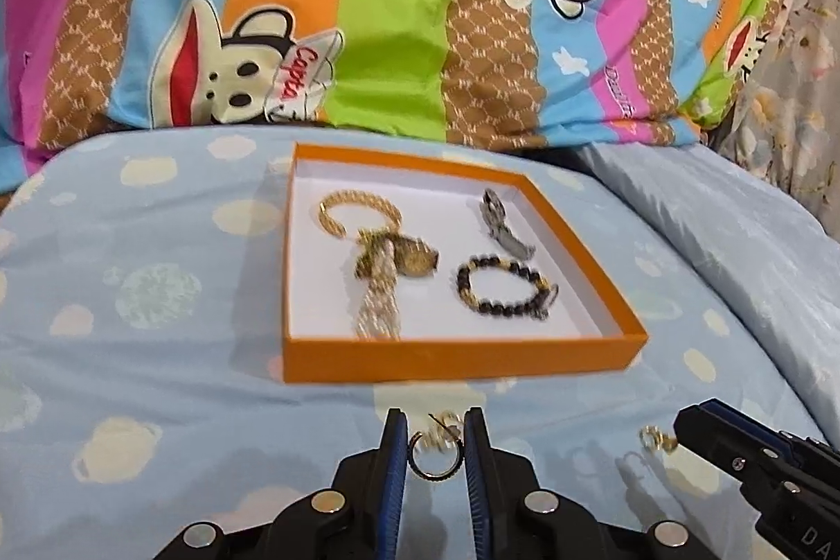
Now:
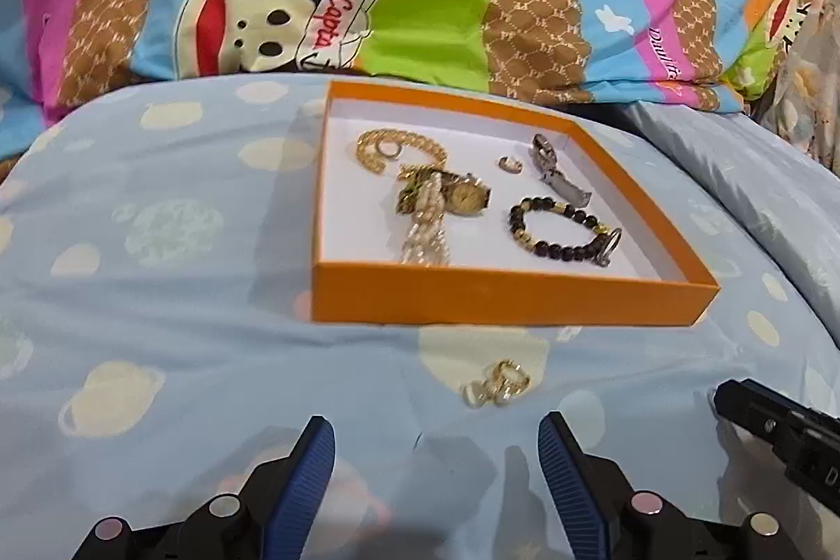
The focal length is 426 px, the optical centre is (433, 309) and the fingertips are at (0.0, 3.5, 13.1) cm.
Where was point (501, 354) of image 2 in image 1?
[444, 406]
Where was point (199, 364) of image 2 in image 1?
[190, 419]
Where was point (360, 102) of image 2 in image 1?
[323, 163]
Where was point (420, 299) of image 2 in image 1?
[373, 363]
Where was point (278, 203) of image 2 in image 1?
[250, 268]
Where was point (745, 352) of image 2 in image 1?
[677, 390]
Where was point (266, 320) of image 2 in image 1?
[245, 381]
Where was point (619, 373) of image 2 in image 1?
[552, 419]
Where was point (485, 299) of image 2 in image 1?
[430, 361]
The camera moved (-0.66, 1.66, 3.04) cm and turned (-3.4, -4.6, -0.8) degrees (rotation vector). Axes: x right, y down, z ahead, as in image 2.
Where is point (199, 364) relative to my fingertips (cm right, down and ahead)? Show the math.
Match in image 1: (190, 419)
Lens distortion: too large to triangulate
Depth ≈ 13.7 cm
Right of the camera ≈ -8.5 cm
Down from the camera ≈ 2.0 cm
Offset = (right, down, depth) - fingertips = (-8.5, 2.0, 13.7) - (0.0, 3.5, 13.1) = (-8.5, -1.5, 0.6) cm
Between the fingers? no
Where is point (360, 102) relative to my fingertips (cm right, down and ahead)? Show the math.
Match in image 1: (323, 163)
Lens distortion: too large to triangulate
Depth ≈ 28.6 cm
Right of the camera ≈ -5.4 cm
Down from the camera ≈ -15.3 cm
Offset = (right, down, depth) - fingertips = (-5.4, -15.3, 28.6) - (0.0, 3.5, 13.1) = (-5.4, -18.8, 15.5) cm
Between the fingers? no
